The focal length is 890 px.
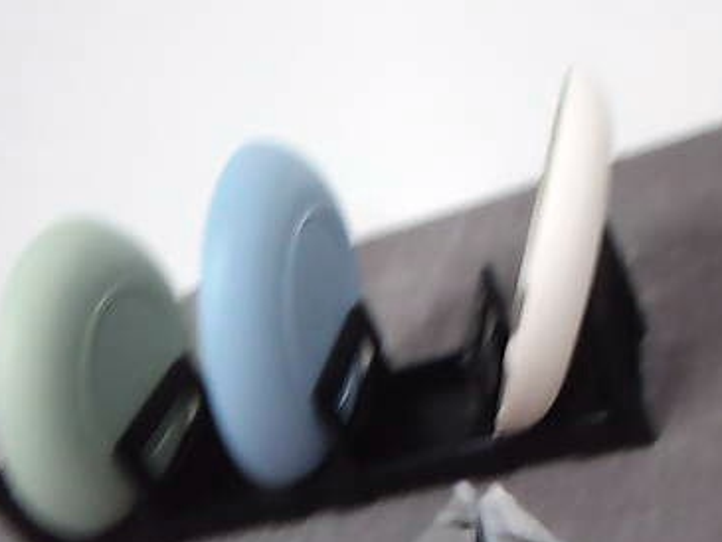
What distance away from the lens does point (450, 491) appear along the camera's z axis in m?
0.483

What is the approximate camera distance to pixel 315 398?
0.482 meters

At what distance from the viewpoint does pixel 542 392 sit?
1.386 ft

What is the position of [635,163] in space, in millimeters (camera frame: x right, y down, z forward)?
(230, -92, 736)

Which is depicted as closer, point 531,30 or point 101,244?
point 101,244

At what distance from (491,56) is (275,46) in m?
0.185

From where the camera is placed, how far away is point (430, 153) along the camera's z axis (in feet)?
2.645

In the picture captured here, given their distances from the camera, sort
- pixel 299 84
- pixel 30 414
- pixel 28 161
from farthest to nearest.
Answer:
pixel 28 161, pixel 299 84, pixel 30 414

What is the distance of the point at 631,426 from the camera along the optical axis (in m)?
0.438

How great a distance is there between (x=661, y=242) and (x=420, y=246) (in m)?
0.247

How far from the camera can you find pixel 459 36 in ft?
2.452

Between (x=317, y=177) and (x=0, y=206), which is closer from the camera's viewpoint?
(x=317, y=177)

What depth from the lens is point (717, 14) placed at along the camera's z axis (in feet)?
2.245

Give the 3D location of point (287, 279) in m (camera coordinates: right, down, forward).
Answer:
(-0.036, 0.005, 0.455)

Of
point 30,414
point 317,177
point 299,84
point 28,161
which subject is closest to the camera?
point 30,414

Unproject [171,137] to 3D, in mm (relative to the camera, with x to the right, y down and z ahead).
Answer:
(-172, -121, 866)

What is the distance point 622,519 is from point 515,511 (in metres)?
0.311

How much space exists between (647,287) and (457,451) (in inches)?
7.18

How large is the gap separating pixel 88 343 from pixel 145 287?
0.077 m

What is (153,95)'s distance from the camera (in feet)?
2.790

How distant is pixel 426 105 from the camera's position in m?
0.785

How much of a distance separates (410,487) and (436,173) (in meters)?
0.385

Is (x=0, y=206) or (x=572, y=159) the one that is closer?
(x=572, y=159)
